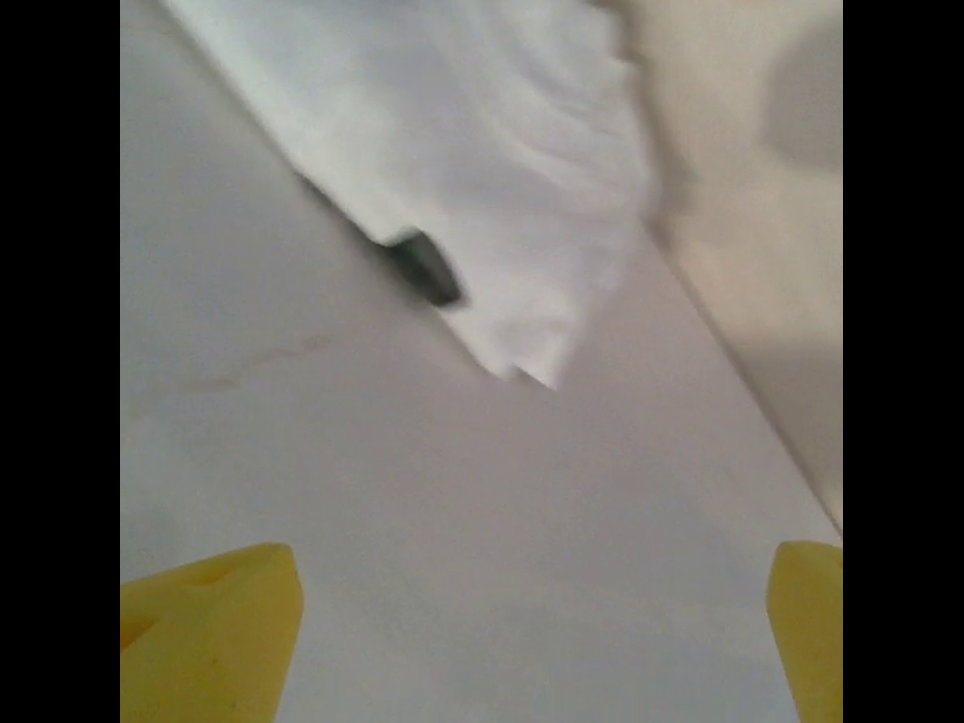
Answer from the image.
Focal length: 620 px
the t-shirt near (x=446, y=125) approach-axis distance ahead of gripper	7.5 inches.
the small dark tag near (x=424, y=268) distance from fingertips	6.9 inches.
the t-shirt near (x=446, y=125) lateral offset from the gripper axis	Left by 1.3 inches.
